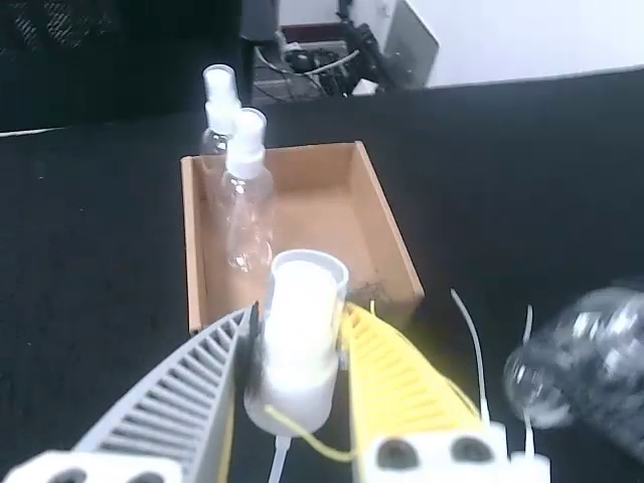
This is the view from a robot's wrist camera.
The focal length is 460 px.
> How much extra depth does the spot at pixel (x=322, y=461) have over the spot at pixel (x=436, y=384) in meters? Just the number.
0.204
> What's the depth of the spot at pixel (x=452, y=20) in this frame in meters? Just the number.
1.178
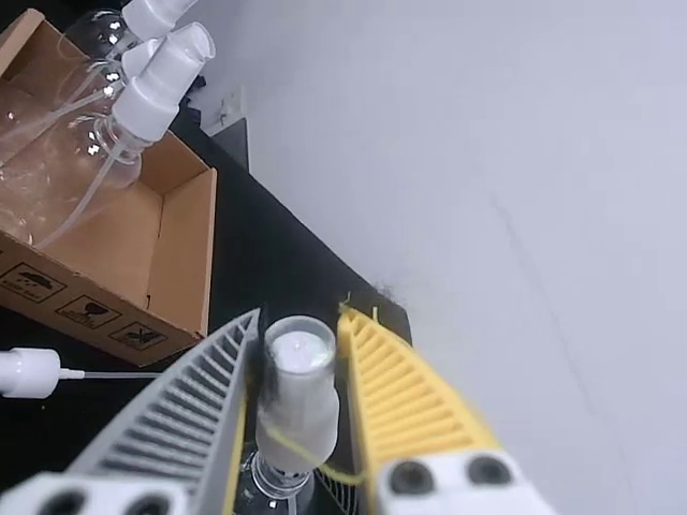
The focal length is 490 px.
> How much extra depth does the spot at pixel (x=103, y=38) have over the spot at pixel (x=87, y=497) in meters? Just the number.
0.197
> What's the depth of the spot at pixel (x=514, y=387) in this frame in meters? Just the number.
0.730
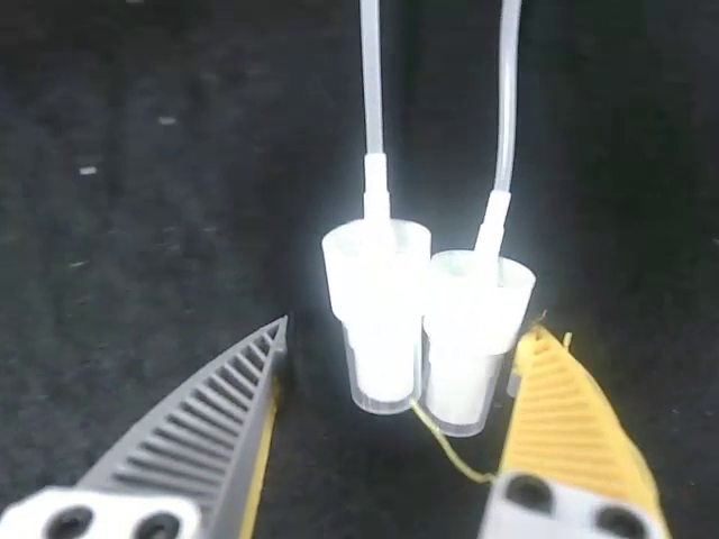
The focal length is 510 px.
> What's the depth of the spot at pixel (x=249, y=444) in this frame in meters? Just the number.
0.097
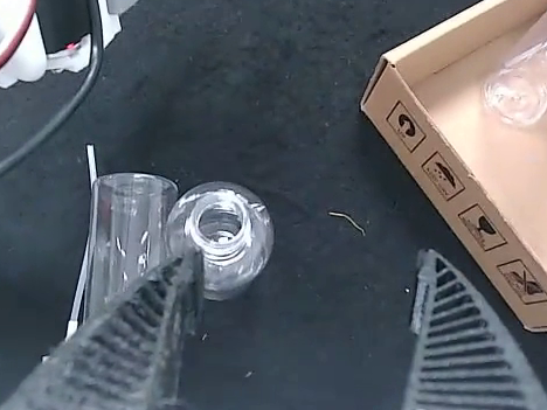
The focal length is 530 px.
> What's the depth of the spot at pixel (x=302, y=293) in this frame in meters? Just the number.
0.274
